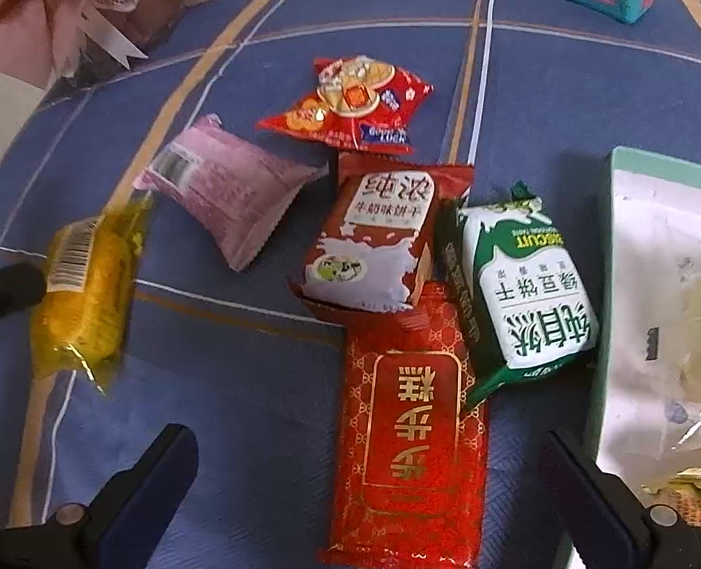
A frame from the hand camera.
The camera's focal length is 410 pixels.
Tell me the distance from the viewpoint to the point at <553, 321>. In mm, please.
121 millimeters

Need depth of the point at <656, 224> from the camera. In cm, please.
14.2 centimeters

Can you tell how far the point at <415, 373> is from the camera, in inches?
5.7 inches

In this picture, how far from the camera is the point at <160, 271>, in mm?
213 millimeters

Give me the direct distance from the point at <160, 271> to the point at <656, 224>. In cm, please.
25.1 centimeters

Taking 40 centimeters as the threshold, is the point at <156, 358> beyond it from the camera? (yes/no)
no

